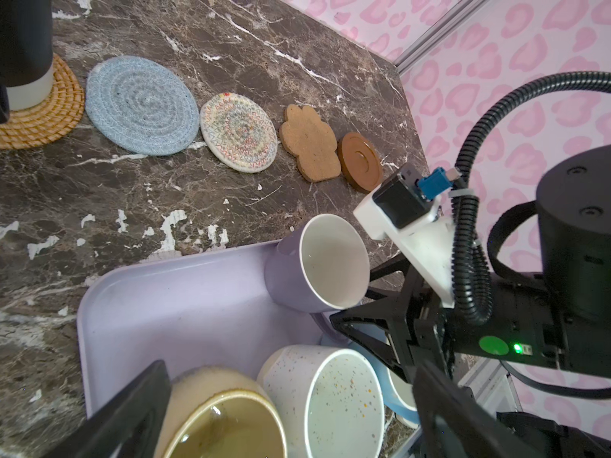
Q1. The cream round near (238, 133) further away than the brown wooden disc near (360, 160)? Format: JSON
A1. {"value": false}

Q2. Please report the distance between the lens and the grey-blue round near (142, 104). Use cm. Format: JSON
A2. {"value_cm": 25.4}

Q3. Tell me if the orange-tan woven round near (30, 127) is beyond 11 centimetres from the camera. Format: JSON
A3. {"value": true}

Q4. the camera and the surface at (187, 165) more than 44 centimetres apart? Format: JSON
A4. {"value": false}

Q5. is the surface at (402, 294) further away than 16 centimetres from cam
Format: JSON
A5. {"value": true}

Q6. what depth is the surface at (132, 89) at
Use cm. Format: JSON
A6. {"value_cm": 25.2}

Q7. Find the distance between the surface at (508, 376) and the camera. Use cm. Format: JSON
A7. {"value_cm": 62.7}

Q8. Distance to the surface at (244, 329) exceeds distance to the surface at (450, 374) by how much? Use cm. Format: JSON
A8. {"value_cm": 7.2}

